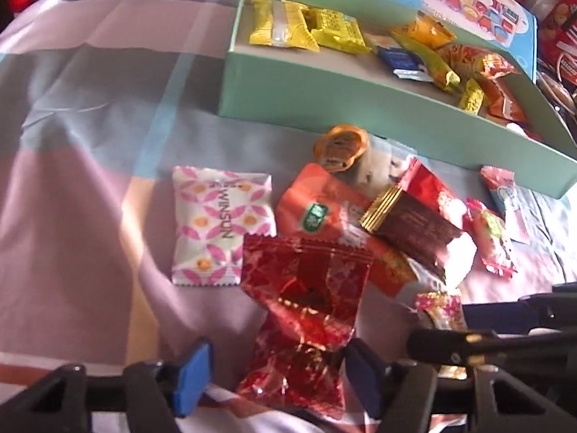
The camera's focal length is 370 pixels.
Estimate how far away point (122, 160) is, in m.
0.222
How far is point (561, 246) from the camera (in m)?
0.291
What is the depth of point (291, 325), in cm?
15.1
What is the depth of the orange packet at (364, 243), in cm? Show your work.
Physical size: about 10.0 cm
Endpoints: (286, 191), (426, 284)
Size in the image = sqrt((426 - 286)^2 + (284 - 191)^2) = 168 px
Distance = focal length * physical size / size in the image = 370 * 10.0 / 168 = 22.0 cm
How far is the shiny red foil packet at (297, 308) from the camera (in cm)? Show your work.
Physical size: about 7.0 cm
Endpoints: (279, 407), (310, 240)
Size in the image = sqrt((310 - 279)^2 + (407 - 240)^2) = 170 px
Distance = focal length * physical size / size in the image = 370 * 7.0 / 170 = 15.2 cm
